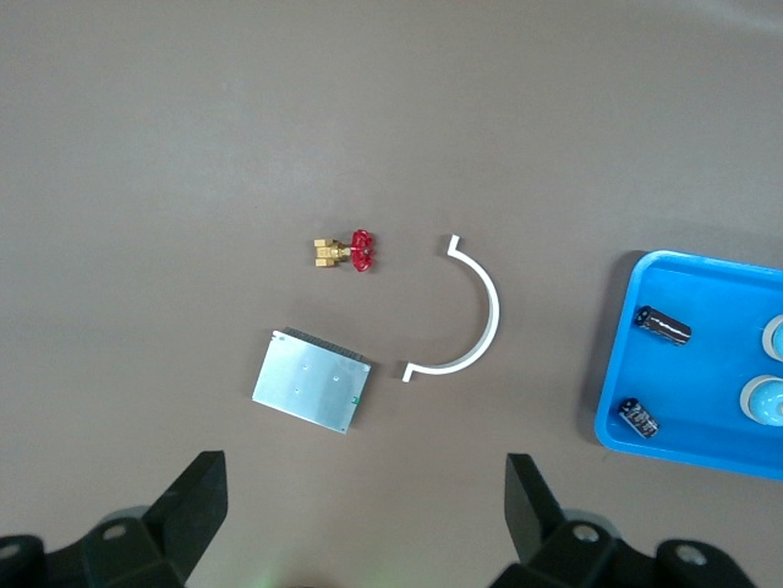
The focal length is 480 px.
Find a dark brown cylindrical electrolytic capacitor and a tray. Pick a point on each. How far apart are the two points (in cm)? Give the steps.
Dark brown cylindrical electrolytic capacitor: pixel (651, 319), depth ≈ 59.0 cm
Tray: pixel (689, 385), depth ≈ 62.4 cm
Gap in the image plane ≈ 11.3 cm
Depth gap = 62.4 − 59.0 = 3.4 cm
Distance = √(gap in the image plane² + depth gap²) = √(11.3² + 3.4²) = 11.8 cm
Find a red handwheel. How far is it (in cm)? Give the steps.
Pixel: (362, 251)
Edge pixels: (362, 229), (362, 271)
Size in pixels = 271 − 229 = 42 px
Actual size ≈ 5.1 cm
Depth = focal length × actual size ÷ size in pixels = 480 × 5.1 ÷ 42 = 58.3 cm
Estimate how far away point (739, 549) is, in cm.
65.5
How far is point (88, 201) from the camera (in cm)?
62.0
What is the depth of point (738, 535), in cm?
65.2
